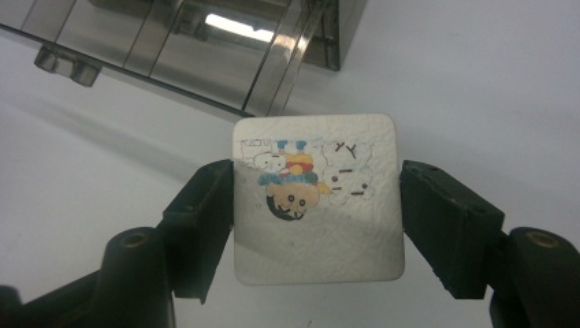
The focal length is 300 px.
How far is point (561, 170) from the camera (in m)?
0.17
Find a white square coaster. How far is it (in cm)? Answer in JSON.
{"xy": [319, 226], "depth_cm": 8.5}
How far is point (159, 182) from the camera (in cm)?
22.1
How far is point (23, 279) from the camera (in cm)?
22.5
